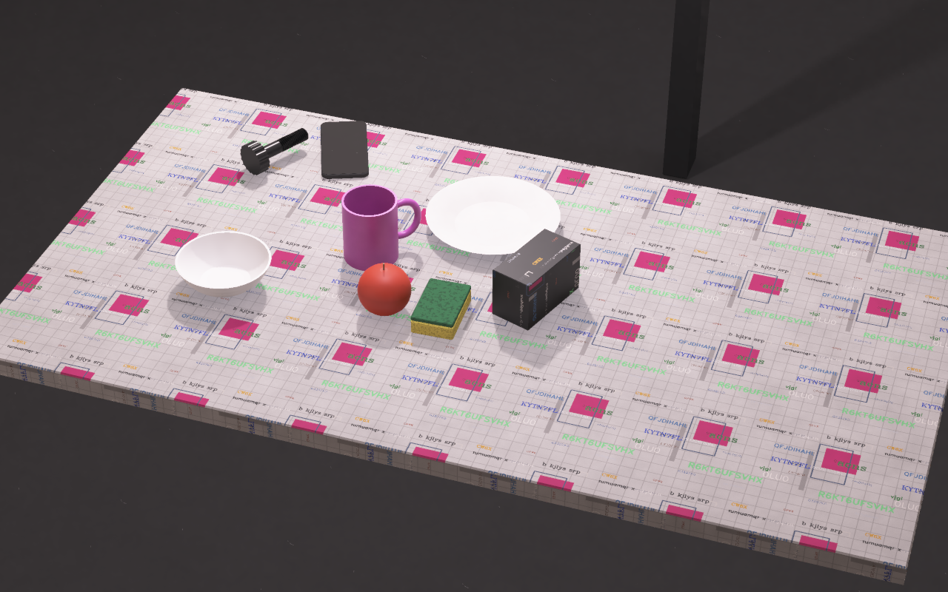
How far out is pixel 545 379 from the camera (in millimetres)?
2587

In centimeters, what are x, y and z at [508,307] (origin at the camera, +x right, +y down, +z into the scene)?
(4.6, 1.5, 266.6)

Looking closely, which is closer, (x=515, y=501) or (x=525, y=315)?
(x=525, y=315)

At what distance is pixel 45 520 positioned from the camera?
144.48 inches

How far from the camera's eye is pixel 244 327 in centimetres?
266.9

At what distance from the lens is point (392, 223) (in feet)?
8.986

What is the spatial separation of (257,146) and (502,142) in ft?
5.837

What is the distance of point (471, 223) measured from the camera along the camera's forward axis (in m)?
2.851

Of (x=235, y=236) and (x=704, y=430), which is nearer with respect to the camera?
(x=704, y=430)

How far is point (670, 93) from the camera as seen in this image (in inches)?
174.01

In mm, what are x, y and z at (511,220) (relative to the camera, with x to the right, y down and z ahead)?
(53, -107, 2855)

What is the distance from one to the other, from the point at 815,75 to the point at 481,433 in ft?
8.620

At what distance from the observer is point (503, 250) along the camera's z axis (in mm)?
2782

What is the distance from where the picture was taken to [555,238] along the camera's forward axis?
2.703m

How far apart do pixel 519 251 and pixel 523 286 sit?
0.234ft

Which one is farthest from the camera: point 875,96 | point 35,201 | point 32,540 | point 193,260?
point 875,96

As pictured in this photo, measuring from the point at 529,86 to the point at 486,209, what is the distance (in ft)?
6.604
